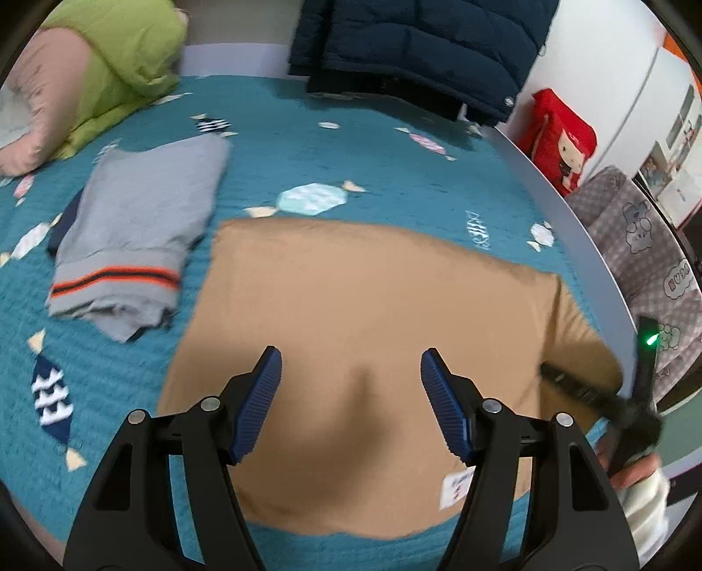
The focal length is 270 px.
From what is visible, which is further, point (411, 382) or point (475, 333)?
point (475, 333)

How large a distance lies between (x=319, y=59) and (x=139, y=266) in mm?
558

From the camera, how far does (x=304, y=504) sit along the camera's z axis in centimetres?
13.1

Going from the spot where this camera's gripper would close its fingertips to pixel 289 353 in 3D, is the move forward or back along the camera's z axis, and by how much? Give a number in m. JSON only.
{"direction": "forward", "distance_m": 0.059}

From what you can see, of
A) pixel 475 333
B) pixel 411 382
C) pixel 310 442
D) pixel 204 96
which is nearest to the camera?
pixel 310 442

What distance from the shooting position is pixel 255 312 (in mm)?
198

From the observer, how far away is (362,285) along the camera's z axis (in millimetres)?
248

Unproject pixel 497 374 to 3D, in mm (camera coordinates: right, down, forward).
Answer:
(147, 93, 233)

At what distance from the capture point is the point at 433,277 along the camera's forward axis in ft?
0.916

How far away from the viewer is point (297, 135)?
460 millimetres

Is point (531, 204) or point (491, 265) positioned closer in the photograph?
point (491, 265)

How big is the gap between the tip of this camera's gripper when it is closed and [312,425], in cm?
7.7

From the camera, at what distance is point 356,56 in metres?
0.424

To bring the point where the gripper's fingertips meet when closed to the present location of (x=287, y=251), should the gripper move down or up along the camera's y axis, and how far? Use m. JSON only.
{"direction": "up", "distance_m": 0.063}

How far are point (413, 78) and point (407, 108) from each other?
0.874 feet

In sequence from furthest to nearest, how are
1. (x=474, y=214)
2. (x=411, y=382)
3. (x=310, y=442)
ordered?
(x=474, y=214), (x=411, y=382), (x=310, y=442)

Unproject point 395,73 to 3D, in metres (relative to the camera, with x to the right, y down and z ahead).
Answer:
(0.105, -0.495, 0.492)

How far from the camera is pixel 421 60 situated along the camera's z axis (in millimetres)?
448

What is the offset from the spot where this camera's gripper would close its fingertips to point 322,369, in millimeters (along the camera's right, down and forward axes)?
(-21, 29, 61)

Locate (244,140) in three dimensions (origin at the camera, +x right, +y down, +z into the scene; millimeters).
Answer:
(-194, -258, 414)

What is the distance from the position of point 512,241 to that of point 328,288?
38.0 cm

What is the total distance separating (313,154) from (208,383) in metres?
0.399

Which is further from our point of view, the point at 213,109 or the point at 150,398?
the point at 213,109

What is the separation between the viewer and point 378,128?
0.575 metres

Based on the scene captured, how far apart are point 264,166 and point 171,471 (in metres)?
0.405

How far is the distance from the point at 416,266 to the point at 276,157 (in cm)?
29.5

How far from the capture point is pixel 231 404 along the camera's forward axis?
2.89 inches
